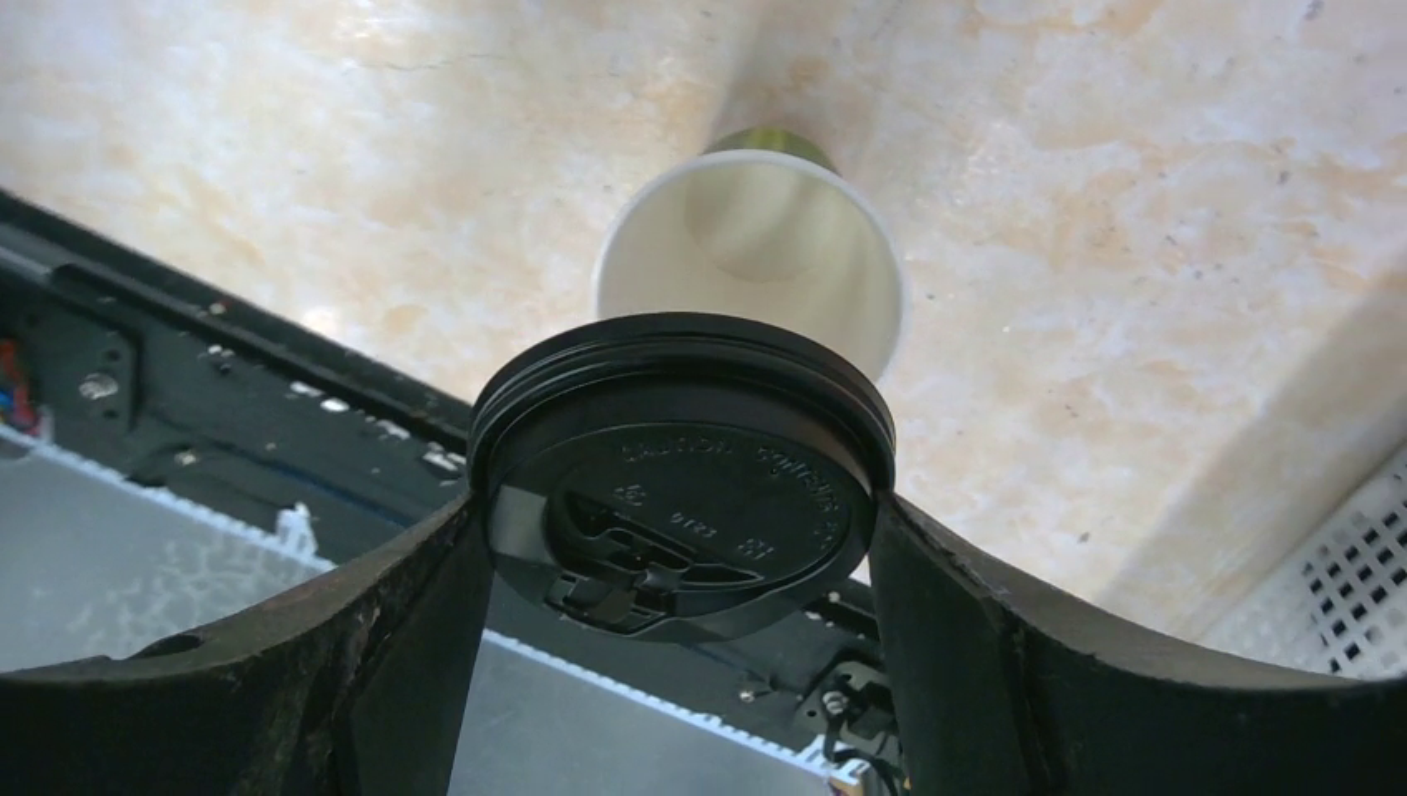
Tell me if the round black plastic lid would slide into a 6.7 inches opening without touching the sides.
yep
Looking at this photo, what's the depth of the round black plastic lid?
5.0 inches
